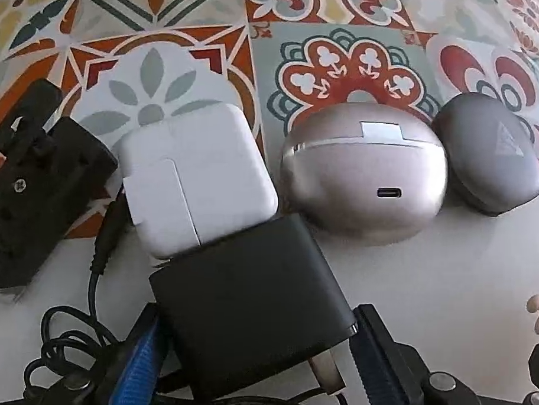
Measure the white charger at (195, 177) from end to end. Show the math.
Actual span ≈ 4.4 cm
Endpoints: (128, 204), (259, 152)
Span in pixels = sqrt((259 - 128)^2 + (204 - 152)^2) = 141 px
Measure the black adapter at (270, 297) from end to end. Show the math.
Actual span ≈ 5.0 cm
Endpoints: (173, 338), (331, 272)
Span in pixels = sqrt((331 - 173)^2 + (338 - 272)^2) = 171 px
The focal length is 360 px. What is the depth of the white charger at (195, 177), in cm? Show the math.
Distance = focal length * actual span / span in pixels = 360 * 4.4 / 141 = 11.2 cm
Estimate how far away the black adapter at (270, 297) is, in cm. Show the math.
Distance = focal length * actual span / span in pixels = 360 * 5.0 / 171 = 10.5 cm
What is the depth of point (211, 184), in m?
0.108
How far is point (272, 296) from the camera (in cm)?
10.1
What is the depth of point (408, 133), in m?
0.118
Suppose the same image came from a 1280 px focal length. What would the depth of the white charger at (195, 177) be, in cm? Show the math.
Distance = focal length * actual span / span in pixels = 1280 * 4.4 / 141 = 39.9 cm
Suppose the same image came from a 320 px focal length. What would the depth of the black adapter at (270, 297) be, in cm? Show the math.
Distance = focal length * actual span / span in pixels = 320 * 5.0 / 171 = 9.4 cm
